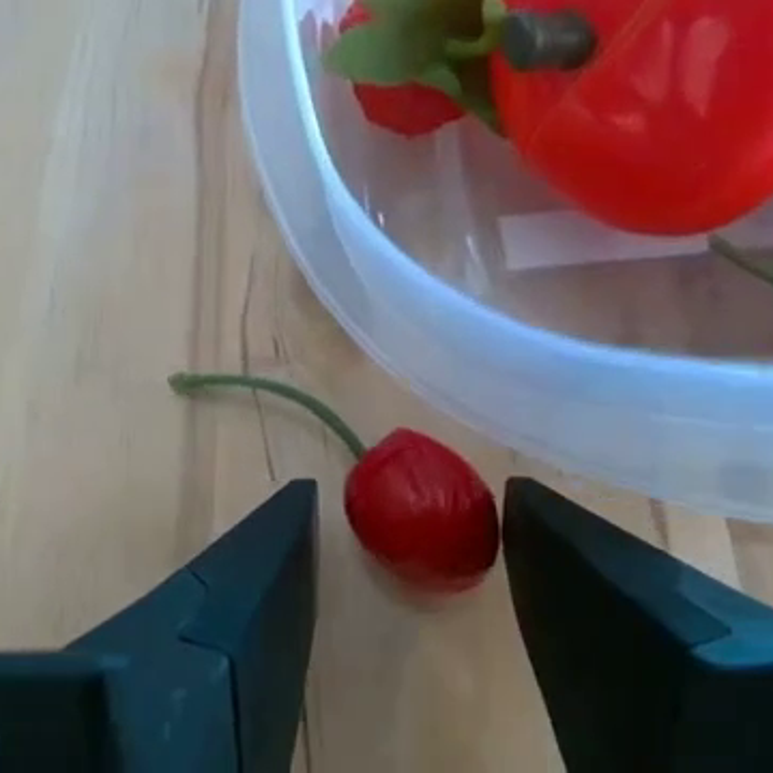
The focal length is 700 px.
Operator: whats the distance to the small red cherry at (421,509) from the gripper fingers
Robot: My estimate: 8 mm.
